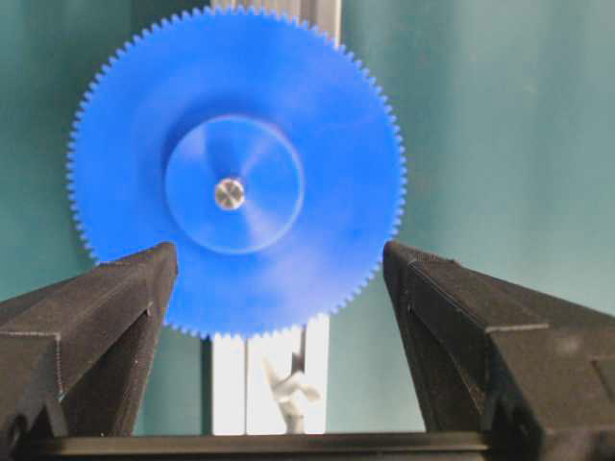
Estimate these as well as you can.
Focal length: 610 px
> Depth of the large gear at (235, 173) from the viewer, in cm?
27.0
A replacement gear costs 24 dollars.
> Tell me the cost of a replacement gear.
A replacement gear costs 24 dollars.
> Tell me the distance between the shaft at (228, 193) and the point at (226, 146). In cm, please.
2.6
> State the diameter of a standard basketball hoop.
A standard basketball hoop is 18 inches (about 46 cm) in diameter.
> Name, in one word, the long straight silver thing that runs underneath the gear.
Rail
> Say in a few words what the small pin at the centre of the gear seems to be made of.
Shiny metal
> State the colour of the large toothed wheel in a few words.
Bright blue
